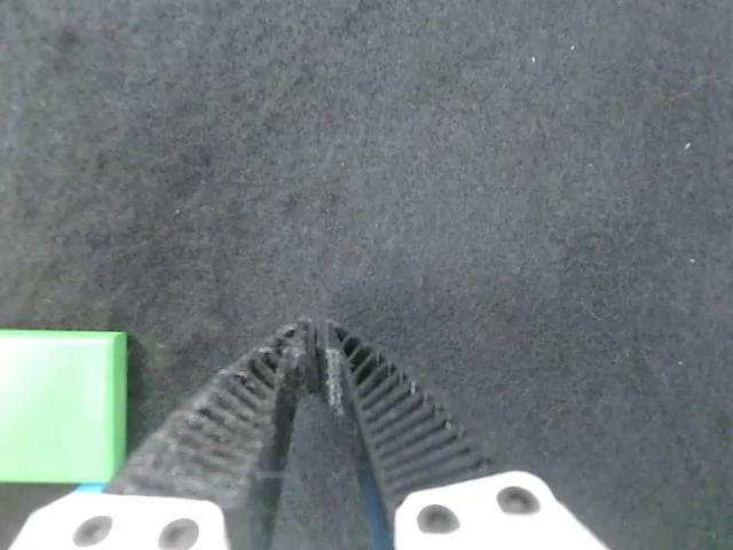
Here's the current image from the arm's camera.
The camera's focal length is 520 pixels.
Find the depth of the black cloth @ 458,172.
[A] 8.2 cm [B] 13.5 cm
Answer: [B]
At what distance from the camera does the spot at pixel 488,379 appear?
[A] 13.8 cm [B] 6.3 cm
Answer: [A]
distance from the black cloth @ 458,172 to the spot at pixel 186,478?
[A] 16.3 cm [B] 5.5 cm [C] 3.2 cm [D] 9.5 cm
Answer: [D]
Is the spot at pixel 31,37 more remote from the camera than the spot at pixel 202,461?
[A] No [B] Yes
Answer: [B]
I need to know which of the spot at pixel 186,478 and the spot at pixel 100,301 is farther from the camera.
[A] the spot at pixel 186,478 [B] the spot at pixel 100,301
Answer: [B]
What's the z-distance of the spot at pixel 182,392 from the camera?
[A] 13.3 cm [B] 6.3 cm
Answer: [A]
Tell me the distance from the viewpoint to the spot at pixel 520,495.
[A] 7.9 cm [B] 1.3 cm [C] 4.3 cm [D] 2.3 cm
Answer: [A]
